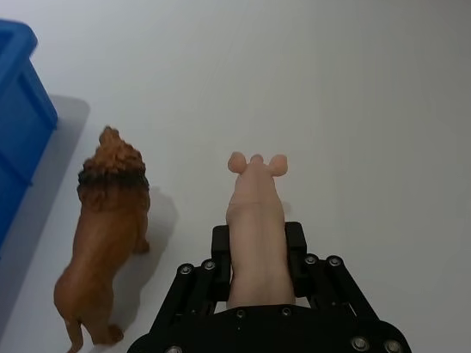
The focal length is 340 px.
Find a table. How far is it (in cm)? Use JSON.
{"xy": [387, 116], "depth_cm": 27.8}
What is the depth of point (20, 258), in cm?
19.2
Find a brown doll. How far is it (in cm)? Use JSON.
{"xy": [112, 228], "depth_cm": 15.3}
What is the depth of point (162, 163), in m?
0.24
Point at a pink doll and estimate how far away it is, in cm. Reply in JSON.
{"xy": [255, 203], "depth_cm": 16.4}
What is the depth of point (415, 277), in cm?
20.3
